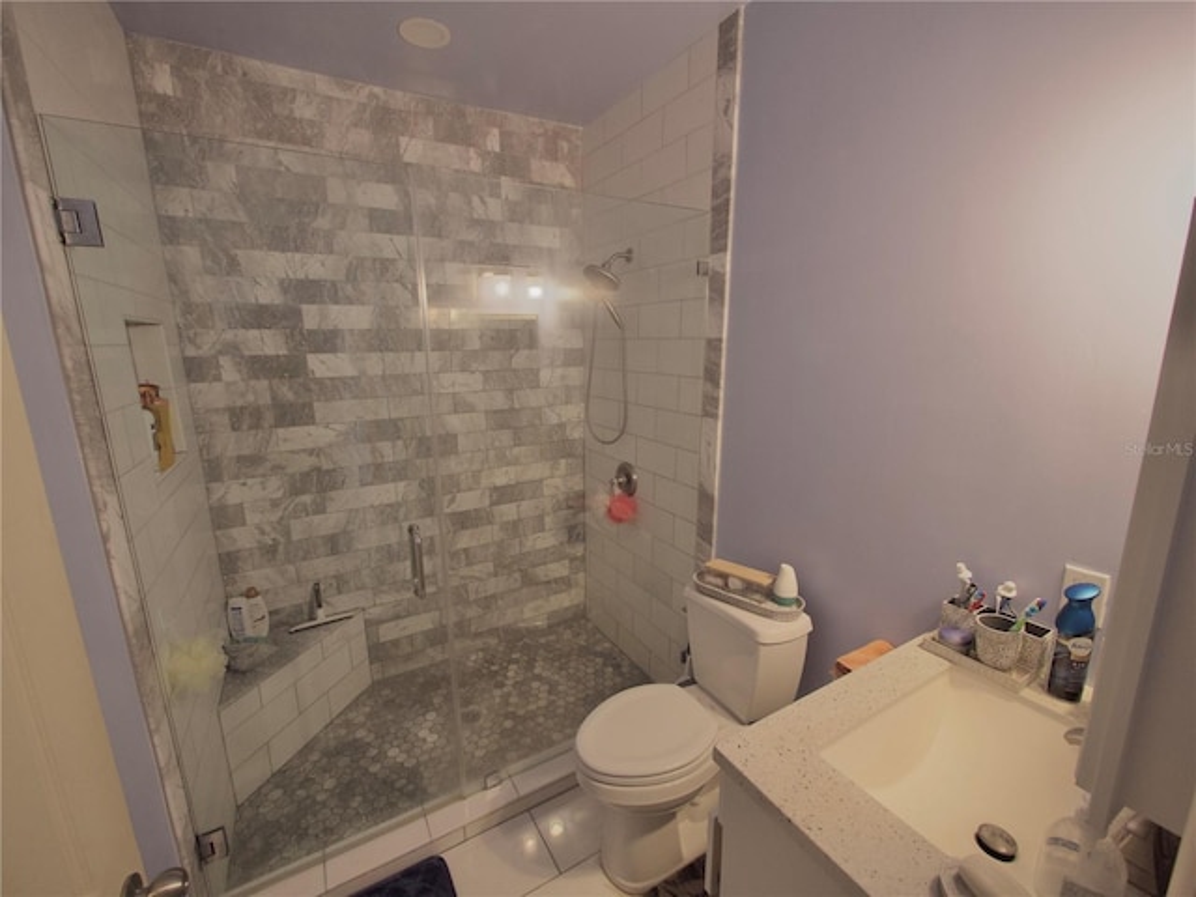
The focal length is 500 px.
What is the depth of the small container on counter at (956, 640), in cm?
114.1
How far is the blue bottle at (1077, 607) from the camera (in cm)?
100.8
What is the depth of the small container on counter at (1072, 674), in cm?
99.2
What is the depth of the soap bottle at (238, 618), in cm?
195.2
